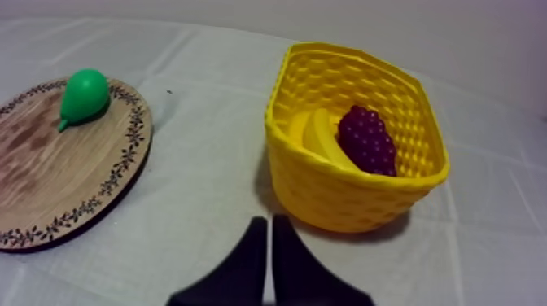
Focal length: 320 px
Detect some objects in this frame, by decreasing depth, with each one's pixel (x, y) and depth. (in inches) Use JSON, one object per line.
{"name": "purple toy grapes", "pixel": [363, 136], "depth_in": 14.6}
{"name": "yellow toy banana", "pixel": [318, 137], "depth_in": 14.4}
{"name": "green balloon", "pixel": [85, 98], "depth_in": 13.5}
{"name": "round wooden board", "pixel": [53, 183], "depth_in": 11.3}
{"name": "yellow basket", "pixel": [322, 194], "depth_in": 10.4}

